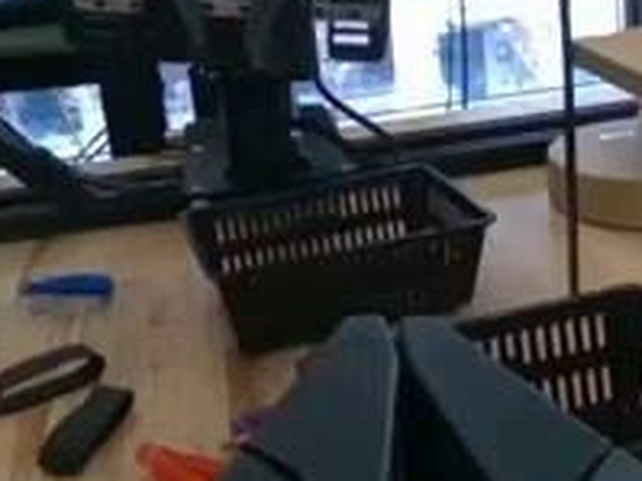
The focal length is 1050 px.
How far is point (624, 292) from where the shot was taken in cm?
44.3

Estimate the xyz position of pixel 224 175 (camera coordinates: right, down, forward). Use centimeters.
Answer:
(-6.0, -4.1, 65.4)

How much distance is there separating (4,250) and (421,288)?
28.8 cm

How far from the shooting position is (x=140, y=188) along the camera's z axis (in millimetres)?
738

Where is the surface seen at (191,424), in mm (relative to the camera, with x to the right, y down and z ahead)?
(-57, 81, 472)

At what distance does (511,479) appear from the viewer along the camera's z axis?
0.072m

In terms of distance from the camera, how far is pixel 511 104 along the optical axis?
0.832 m

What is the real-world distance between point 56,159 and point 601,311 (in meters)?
0.434

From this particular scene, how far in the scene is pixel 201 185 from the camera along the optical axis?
0.646 m

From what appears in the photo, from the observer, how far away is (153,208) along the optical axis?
2.440 ft

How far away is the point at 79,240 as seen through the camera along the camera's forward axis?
27.11 inches

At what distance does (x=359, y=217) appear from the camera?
0.642m

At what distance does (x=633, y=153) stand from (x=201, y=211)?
27.5 cm

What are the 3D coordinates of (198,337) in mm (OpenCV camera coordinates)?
(-64, 49, 547)

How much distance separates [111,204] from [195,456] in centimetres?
33.3

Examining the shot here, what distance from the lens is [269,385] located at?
0.495 meters
